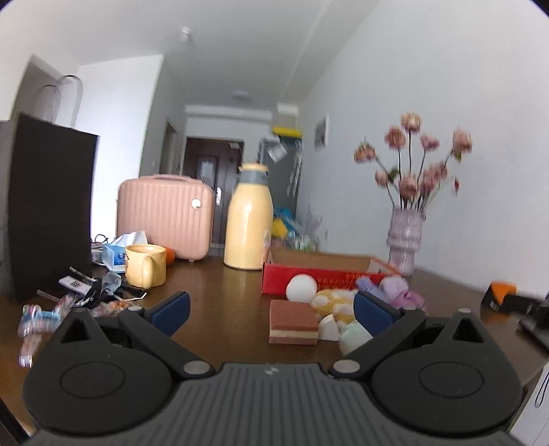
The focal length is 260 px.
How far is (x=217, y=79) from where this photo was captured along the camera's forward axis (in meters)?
3.242

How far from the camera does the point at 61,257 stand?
0.387m

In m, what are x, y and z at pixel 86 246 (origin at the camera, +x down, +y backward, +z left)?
(0.041, -0.477, 0.432)

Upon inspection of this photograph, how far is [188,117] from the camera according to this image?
4.617 meters

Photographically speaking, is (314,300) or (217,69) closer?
(314,300)

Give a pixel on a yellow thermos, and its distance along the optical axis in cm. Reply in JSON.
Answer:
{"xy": [247, 219], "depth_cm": 73.7}

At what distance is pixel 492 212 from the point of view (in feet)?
2.060

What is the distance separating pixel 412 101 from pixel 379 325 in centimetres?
138.7

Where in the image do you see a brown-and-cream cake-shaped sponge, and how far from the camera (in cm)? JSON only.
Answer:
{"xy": [293, 322], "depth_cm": 35.3}

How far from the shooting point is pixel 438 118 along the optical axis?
0.901 m

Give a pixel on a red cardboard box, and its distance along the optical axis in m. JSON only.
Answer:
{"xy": [322, 274], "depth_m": 0.537}

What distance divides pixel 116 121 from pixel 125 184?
259.2 cm

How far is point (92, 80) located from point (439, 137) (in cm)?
376.7

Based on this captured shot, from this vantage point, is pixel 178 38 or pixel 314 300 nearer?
pixel 314 300

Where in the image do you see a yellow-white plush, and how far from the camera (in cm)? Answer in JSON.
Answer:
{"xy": [334, 302], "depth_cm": 40.1}

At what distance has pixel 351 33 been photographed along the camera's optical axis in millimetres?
1771

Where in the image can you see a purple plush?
[399, 291]

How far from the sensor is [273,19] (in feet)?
5.931

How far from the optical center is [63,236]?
1.288 feet

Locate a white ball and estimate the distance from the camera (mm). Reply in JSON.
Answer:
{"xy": [302, 289], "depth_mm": 490}

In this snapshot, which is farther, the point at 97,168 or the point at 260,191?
the point at 97,168

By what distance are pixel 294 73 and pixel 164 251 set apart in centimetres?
303.6

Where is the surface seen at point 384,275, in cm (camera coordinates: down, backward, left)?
(10.5, -53.8, -25.2)
